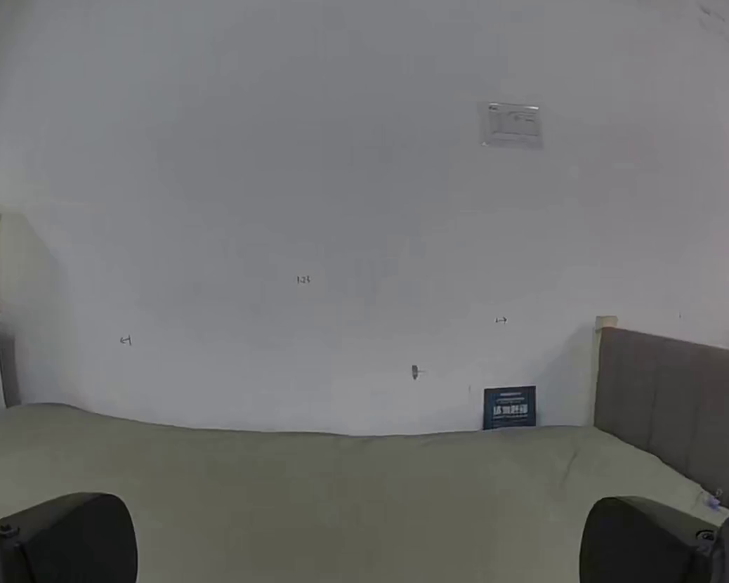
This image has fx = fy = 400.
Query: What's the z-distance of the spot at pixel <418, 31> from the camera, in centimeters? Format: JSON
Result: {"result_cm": 119.8}
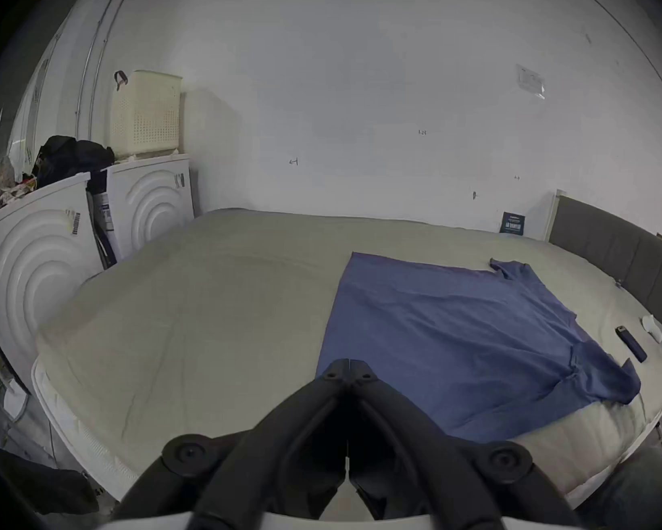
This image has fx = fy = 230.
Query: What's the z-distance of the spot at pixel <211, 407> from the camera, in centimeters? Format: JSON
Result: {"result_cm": 23.8}
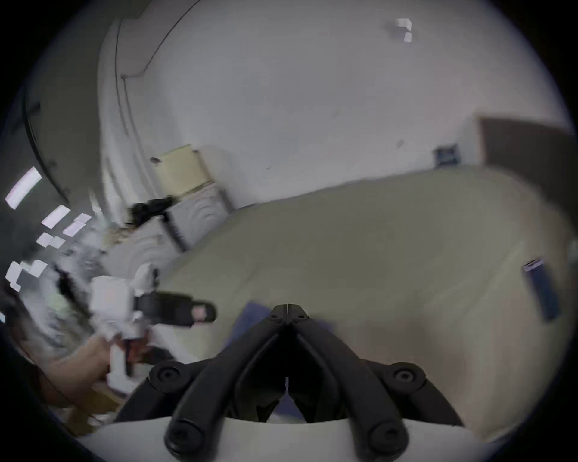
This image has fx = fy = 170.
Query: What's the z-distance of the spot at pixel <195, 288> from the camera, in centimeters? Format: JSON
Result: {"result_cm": 59.2}
